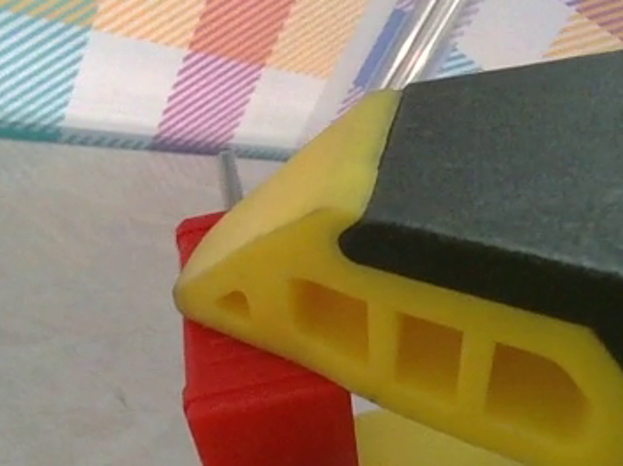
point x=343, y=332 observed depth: 8.2 cm
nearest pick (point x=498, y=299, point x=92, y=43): Point x=498, y=299
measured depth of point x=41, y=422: 31.5 cm
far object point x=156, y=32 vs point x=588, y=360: Point x=156, y=32
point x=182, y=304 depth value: 9.4 cm
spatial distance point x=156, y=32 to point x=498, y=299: 53.2 cm
